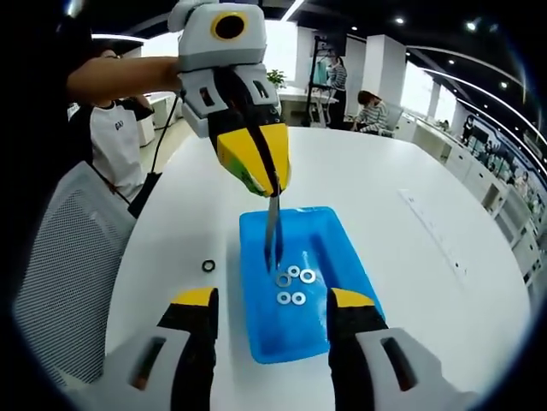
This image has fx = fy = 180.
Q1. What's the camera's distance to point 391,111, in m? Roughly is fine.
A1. 1.62 m

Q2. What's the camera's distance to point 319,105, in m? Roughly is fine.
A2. 1.95 m

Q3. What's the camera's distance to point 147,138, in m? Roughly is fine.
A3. 2.49 m

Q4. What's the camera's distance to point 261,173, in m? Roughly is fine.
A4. 0.11 m

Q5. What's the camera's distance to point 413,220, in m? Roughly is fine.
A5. 0.30 m

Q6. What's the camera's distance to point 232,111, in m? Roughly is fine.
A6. 0.11 m

